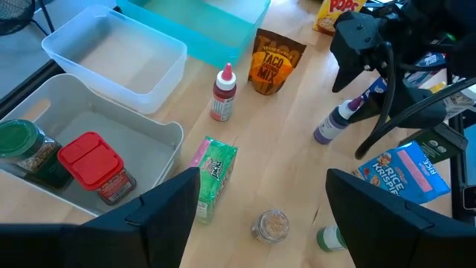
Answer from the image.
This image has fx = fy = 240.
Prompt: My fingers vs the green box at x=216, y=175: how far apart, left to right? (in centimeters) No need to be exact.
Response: 4 centimeters left.

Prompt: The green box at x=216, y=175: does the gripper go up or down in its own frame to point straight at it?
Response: Down.

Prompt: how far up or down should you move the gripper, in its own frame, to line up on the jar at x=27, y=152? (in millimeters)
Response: 42 millimeters down.

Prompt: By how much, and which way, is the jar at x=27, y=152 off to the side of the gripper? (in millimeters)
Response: 226 millimeters left.

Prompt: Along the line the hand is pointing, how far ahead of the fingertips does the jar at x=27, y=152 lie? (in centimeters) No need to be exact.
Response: Approx. 12 centimeters.

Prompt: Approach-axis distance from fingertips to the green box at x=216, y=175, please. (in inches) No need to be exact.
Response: Approx. 5 inches.

